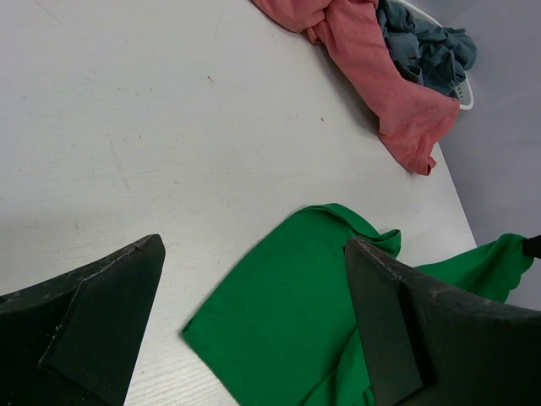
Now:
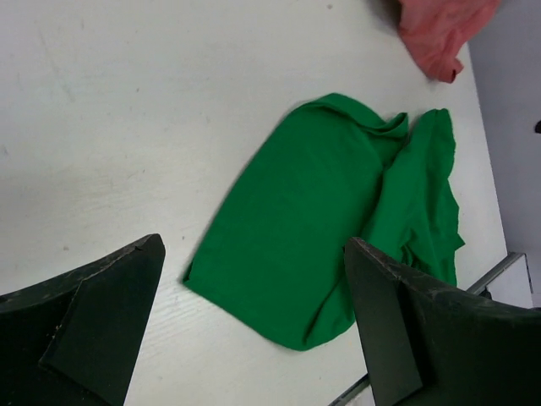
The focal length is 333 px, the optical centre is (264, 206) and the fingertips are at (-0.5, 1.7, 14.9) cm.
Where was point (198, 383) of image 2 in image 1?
out of view
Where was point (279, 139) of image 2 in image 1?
[285, 230]
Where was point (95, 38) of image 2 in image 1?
[148, 145]
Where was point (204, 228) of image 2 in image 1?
[209, 290]
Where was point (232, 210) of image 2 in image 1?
[239, 279]
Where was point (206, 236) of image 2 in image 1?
[210, 297]
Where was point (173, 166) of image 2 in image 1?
[198, 241]
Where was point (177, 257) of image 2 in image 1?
[182, 312]
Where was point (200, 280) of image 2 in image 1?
[197, 335]
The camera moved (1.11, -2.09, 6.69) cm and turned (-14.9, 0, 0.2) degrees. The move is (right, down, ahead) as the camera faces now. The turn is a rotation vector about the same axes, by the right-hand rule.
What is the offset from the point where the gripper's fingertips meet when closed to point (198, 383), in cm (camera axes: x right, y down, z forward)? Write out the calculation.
In image 1: out of view, so can't triangulate
Depth by eye ~ 30.5 cm
Right of the camera ~ -6.1 cm
Down from the camera ~ 16.4 cm
From the fingertips = (right, down, depth) - fingertips = (-6.1, 16.4, 30.5) - (-0.5, 1.7, 14.9) = (-5.6, 14.7, 15.6) cm
Between the fingers? no
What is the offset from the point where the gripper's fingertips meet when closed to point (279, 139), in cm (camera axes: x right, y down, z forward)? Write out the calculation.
In image 1: (285, 230)
Lens distortion: small
With the camera's turn undone = (285, 230) rotated by (14.9, 0, -0.2) degrees = (285, 143)
Disparity in x = 285 - 279 = 6 px, too small to triangulate
Depth by eye ~ 37.2 cm
Right of the camera = (x - centre x) * depth / focal length = (279 - 264) * 37.2 / 333 = 1.7 cm
Down from the camera = (y - centre y) * depth / focal length = (139 - 206) * 37.2 / 333 = -7.5 cm
From the fingertips = (right, down, depth) - fingertips = (1.7, -7.5, 37.2) - (-0.5, 1.7, 14.9) = (2.2, -9.2, 22.3) cm
Between the fingers? no
